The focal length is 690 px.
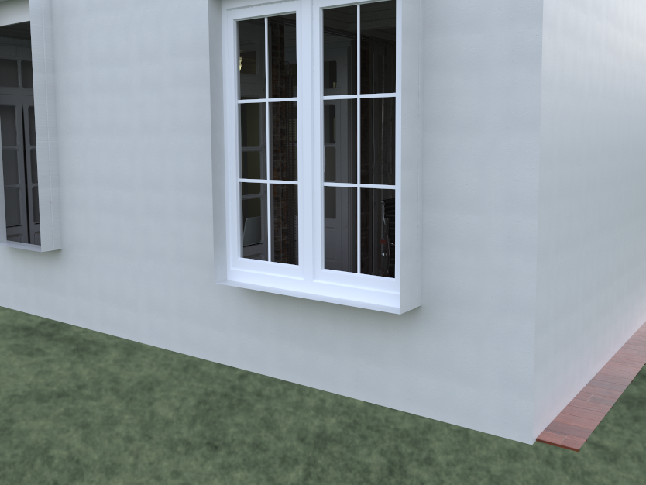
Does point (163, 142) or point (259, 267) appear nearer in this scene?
point (259, 267)

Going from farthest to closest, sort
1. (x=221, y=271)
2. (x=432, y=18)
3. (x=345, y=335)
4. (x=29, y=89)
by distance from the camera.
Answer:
(x=29, y=89) > (x=221, y=271) > (x=345, y=335) > (x=432, y=18)

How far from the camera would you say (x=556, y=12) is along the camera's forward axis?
3.70 meters

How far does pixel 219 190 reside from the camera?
482 centimetres

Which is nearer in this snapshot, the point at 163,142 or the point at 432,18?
the point at 432,18

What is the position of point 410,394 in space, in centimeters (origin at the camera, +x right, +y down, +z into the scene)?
(55, 95, 433)

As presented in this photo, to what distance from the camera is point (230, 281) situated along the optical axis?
4.91 meters

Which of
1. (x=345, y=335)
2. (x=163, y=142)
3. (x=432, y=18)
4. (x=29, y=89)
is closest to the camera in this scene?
(x=432, y=18)

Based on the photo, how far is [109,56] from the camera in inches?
222

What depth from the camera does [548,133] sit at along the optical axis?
373cm

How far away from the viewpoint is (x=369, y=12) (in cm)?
666

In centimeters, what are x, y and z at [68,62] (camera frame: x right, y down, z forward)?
(-224, -158, 598)

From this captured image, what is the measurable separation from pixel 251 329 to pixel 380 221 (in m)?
5.85

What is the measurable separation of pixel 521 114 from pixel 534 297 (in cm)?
100

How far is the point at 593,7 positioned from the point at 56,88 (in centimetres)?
451

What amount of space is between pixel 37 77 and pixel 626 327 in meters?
5.46

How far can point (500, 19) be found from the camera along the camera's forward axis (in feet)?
12.0

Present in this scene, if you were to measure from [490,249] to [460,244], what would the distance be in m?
0.19

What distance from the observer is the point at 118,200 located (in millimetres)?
5794

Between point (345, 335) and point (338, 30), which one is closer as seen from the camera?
point (345, 335)

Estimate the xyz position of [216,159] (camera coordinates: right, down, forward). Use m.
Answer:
(-0.74, -0.57, 4.76)

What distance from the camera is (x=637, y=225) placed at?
18.9 ft

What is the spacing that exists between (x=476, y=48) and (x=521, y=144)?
598mm
